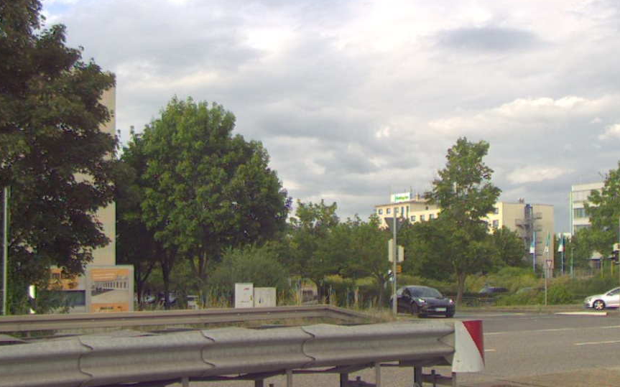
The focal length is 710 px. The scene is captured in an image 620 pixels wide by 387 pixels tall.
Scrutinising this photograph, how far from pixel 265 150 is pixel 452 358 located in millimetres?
38165

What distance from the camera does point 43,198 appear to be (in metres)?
16.9

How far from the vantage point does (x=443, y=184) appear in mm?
58747

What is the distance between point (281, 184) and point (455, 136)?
19479mm

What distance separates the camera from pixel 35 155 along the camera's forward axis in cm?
1661

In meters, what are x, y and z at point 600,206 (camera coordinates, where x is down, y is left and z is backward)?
(1.01, -20.96, -53.07)

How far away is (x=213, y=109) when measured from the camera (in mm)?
42606

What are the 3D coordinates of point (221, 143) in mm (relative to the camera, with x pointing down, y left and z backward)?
(-2878, 5426, -42930)

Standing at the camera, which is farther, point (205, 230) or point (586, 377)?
point (205, 230)

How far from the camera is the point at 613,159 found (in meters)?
53.4

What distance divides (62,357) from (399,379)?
5.34 m

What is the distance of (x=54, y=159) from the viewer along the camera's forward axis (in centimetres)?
1680

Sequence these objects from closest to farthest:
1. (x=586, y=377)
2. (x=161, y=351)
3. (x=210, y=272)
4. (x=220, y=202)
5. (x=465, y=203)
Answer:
1. (x=161, y=351)
2. (x=586, y=377)
3. (x=210, y=272)
4. (x=220, y=202)
5. (x=465, y=203)

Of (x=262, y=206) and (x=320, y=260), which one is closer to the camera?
(x=262, y=206)

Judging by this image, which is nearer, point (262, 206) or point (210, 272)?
point (210, 272)

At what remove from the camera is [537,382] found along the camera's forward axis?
7.94 meters

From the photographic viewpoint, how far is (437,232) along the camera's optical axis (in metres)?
58.1

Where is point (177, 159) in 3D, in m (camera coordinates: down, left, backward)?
(-1.93, 7.87, -41.45)

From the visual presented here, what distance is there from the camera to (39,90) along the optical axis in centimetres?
1557

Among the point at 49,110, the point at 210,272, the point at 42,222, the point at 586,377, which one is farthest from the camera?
the point at 210,272

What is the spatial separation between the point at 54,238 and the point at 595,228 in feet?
145

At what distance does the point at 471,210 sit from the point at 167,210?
27.6m

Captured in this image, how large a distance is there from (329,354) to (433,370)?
1.51m
